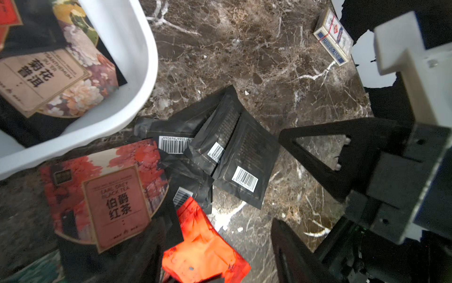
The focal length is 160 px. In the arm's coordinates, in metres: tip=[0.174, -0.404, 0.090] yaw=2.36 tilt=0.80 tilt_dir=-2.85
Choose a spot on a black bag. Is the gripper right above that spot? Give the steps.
Black bag: at (190, 183)
Where the gripper would land: (193, 207)
Gap right in the image ~ -0.001 m
Gap up in the image ~ 0.021 m
Image right, in the arm's axes = (cos(yaw), sin(yaw)) = (cos(2.36), sin(2.36)) = (-0.710, 0.704)
Image up, in the arm's axes = (-sin(yaw), cos(yaw)) = (-0.704, -0.710)
Move = gap right * image right + gap up * image up = -0.001 * (-0.710, 0.704) + 0.021 * (-0.704, -0.710) = (-0.014, -0.016) m
Goal = tip + move = (0.174, -0.404) + (-0.014, -0.016) = (0.160, -0.420) m
Distance to move = sqrt((-0.014)**2 + (-0.016)**2) = 0.021 m
Lined up (within 0.02 m)? 0.021 >= 0.02, so no
